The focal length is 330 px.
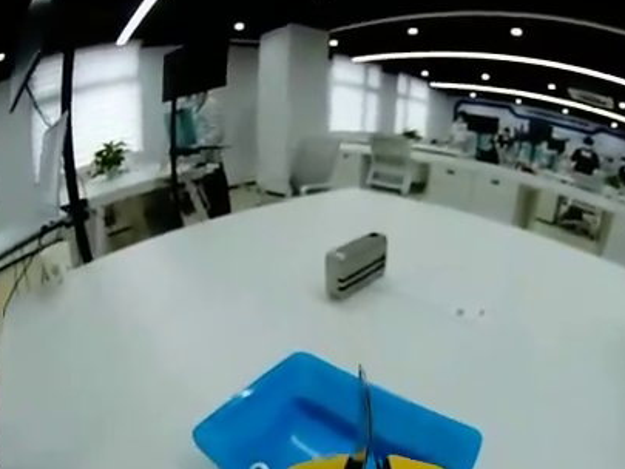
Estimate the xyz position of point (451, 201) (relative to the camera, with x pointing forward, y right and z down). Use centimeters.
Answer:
(247.2, 110.1, -29.9)

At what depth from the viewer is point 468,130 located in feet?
15.417

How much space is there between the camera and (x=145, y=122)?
3.697 m

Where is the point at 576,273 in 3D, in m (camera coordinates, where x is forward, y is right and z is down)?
(0.518, 0.544, 0.057)

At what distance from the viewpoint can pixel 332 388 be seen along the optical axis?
0.240 meters

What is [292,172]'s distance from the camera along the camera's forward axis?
2517mm

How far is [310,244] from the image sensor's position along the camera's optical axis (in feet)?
2.132

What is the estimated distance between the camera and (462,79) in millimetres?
4969

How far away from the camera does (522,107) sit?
14.524 ft

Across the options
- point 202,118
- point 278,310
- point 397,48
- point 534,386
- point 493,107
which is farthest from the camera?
point 493,107

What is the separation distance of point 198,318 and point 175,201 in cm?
173.3

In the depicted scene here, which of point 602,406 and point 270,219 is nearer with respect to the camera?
point 602,406

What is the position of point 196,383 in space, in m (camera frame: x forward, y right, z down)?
(0.294, -0.123, 0.144)

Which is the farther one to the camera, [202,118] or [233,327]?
[202,118]

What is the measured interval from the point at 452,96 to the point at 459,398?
6134 millimetres

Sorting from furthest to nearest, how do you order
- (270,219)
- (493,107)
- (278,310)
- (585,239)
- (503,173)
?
1. (493,107)
2. (585,239)
3. (503,173)
4. (270,219)
5. (278,310)

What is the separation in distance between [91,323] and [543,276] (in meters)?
0.783

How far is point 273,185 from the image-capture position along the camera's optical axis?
4260mm

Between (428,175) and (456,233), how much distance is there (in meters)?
2.085

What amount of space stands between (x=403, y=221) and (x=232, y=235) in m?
0.414

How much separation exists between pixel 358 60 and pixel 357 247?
18.372 feet

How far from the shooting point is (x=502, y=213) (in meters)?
2.174

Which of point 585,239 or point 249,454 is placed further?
point 585,239
